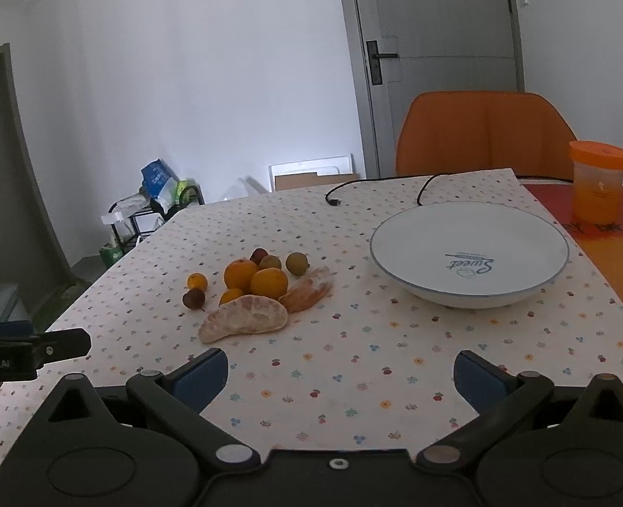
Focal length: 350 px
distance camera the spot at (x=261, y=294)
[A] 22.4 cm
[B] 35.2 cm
B
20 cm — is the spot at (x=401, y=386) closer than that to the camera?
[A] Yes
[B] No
B
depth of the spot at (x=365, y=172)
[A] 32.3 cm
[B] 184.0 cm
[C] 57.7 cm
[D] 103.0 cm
B
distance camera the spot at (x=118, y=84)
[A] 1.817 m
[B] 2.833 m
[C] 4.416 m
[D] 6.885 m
A
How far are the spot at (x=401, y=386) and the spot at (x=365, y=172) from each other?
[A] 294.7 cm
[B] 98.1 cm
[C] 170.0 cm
C
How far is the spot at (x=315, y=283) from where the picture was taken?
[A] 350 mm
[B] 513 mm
A
